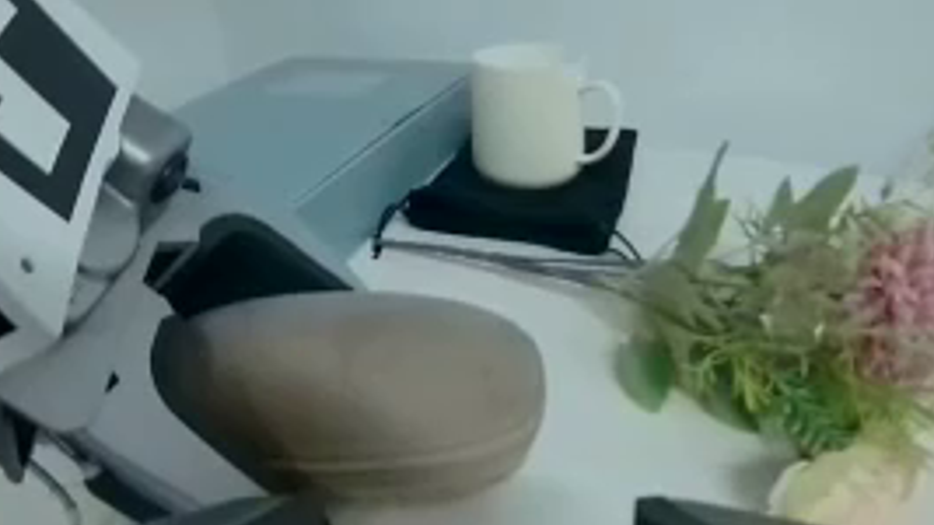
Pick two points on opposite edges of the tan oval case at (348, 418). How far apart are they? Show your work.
Actual span ≈ 7.3 cm
Edge pixels: (348, 292), (348, 502)
Apparent span = 502 - 292 = 210 px
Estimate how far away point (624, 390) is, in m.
0.234
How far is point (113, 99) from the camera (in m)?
0.129
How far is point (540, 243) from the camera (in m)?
0.334
